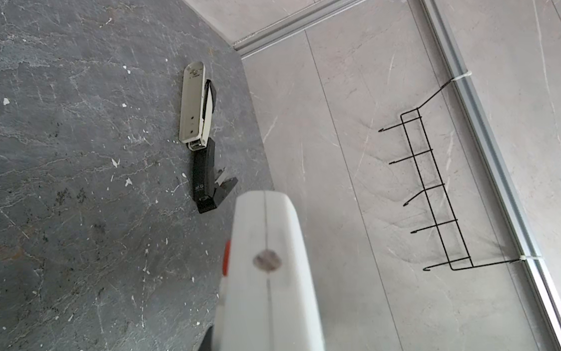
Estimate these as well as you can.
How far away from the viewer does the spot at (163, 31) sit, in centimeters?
52

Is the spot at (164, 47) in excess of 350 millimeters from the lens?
Yes

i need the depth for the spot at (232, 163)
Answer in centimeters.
64

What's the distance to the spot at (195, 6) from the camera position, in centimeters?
71

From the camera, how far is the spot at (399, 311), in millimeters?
795

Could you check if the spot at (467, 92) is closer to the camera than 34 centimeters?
No

